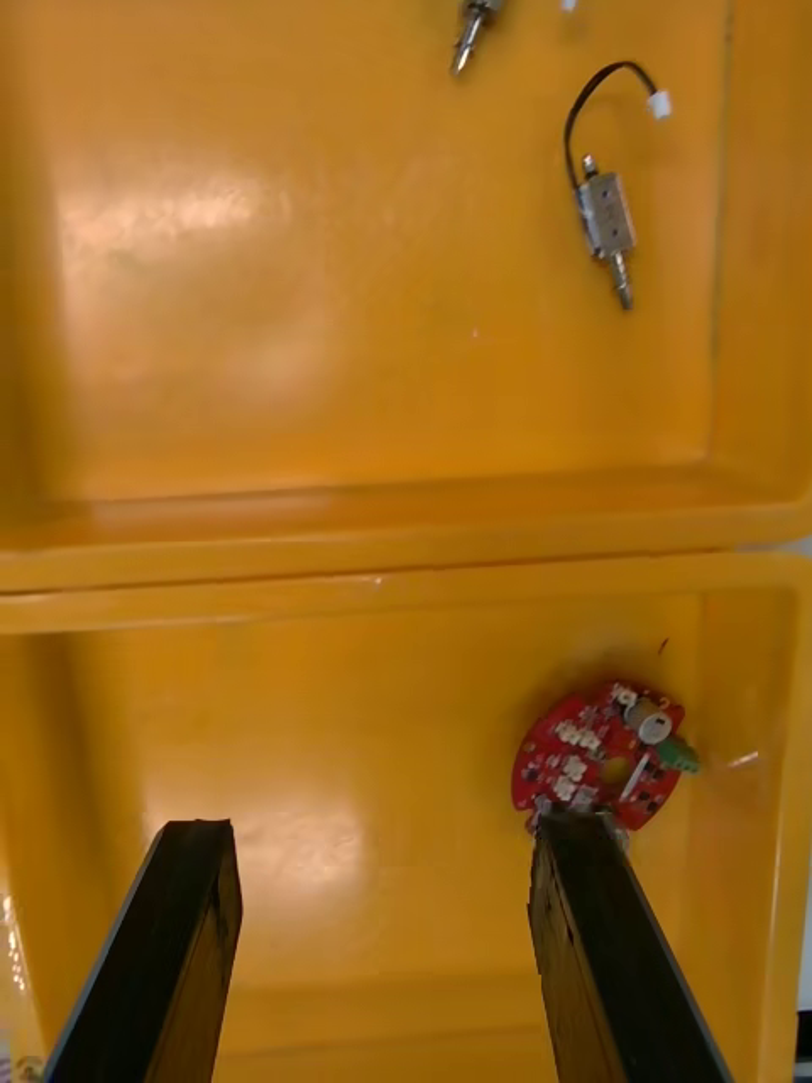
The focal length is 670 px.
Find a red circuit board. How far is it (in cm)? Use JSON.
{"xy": [603, 755], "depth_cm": 31.7}
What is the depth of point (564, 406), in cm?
29.2
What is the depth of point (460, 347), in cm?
28.5
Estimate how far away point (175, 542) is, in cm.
23.5
